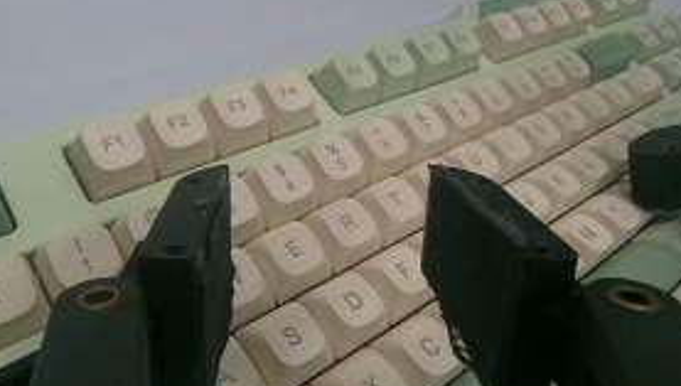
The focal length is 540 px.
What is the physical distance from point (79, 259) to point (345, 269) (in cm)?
6.6

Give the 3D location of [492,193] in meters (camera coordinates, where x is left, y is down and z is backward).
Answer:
(-0.025, 0.000, -0.092)

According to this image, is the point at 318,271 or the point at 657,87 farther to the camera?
the point at 657,87

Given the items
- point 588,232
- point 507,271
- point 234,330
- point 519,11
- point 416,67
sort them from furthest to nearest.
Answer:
point 519,11, point 416,67, point 588,232, point 234,330, point 507,271

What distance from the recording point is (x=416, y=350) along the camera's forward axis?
5.09 inches

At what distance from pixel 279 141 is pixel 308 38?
11.1 cm

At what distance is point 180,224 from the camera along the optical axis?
0.079 m

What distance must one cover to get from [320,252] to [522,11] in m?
0.163

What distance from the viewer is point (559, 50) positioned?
0.818 feet

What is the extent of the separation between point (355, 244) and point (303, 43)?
140 mm

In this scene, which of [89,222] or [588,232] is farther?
[588,232]

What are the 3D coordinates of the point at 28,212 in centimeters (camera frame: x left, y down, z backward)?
(7.6, 0.5, -12.1)

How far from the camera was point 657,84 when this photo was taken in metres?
0.251

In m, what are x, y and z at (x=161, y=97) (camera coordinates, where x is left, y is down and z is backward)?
(0.070, -0.037, -0.202)

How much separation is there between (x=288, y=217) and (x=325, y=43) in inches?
5.49

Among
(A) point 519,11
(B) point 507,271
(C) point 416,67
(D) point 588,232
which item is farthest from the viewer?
(A) point 519,11

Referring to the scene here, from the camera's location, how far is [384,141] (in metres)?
0.168

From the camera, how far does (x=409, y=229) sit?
15.7cm

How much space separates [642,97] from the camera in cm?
24.4

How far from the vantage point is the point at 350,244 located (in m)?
0.143

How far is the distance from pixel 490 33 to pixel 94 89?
0.526 feet

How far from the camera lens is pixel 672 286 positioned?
18.1cm

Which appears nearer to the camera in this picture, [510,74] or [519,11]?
[510,74]
